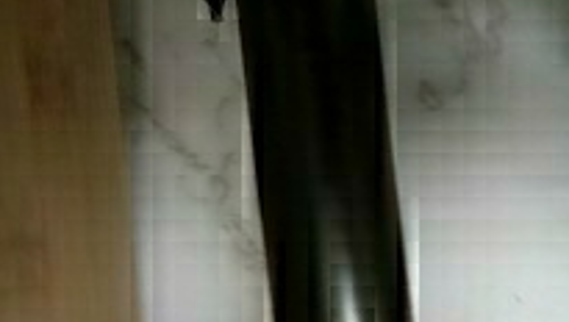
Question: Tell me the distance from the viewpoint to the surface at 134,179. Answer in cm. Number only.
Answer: 22.1

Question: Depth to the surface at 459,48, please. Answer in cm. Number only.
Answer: 21.3

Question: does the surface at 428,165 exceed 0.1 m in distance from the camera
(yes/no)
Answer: yes

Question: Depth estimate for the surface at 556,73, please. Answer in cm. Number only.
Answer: 21.0

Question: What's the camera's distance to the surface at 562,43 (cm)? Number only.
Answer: 21.0

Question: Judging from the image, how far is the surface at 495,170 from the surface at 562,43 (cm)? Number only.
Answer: 3.5

